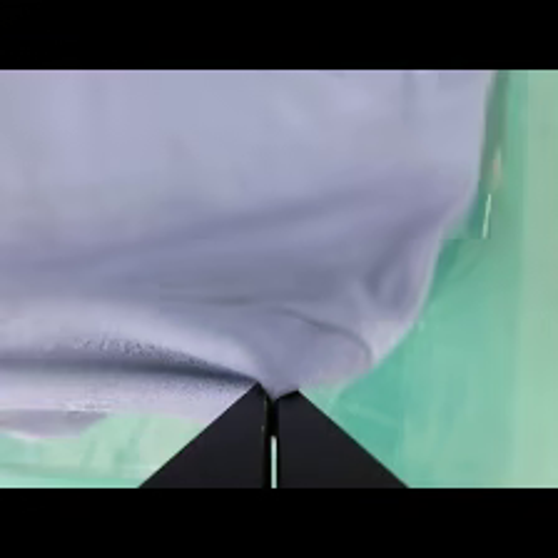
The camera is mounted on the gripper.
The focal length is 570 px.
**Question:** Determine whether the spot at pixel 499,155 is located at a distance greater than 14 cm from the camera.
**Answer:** Yes

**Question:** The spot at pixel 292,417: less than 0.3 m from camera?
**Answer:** Yes

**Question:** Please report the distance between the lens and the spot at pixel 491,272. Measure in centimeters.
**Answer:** ~28.8 cm

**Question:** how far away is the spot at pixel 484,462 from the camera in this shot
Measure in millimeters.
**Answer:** ~323 mm

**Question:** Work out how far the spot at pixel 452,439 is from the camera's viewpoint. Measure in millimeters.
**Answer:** ~324 mm

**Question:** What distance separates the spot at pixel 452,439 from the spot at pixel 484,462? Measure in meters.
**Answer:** ~0.022 m

